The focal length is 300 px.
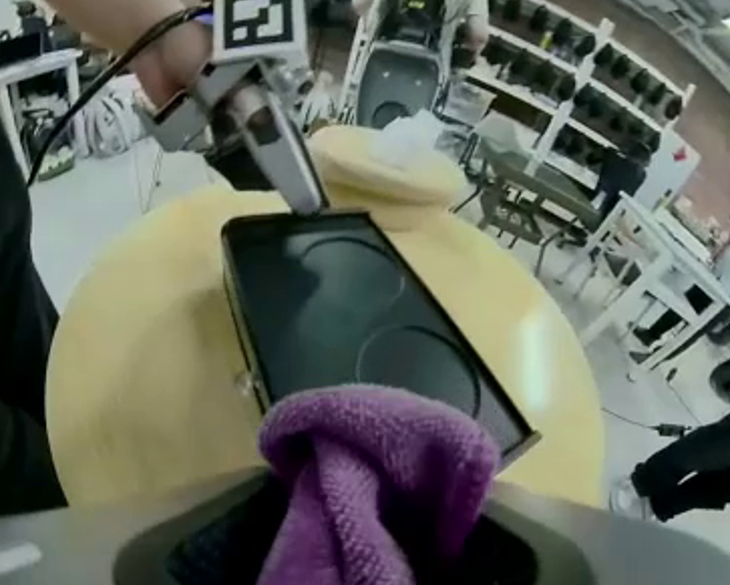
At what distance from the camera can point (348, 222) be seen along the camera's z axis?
11.20 inches

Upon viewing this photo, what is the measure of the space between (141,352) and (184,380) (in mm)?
48

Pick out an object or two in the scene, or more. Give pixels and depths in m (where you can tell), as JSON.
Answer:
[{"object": "cloth", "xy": [358, 537]}, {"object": "box", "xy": [362, 326], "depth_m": 0.207}]

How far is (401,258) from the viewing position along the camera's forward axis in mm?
264

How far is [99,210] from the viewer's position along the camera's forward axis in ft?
4.600

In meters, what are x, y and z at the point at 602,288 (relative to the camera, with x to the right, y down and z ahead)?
(2.067, -0.070, 2.266)

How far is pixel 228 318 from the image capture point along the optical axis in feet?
0.849

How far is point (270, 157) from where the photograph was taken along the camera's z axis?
0.712ft

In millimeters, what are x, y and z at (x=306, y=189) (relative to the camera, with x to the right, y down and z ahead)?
(-45, -80, 228)

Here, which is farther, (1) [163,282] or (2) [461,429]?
(1) [163,282]

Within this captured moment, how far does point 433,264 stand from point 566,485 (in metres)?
0.303

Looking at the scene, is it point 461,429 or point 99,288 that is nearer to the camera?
point 461,429

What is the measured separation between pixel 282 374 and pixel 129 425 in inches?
5.16

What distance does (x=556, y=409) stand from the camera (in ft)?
0.938

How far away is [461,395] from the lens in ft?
0.613

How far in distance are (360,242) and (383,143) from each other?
7.52 inches

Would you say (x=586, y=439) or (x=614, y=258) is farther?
(x=614, y=258)

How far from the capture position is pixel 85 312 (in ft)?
0.724
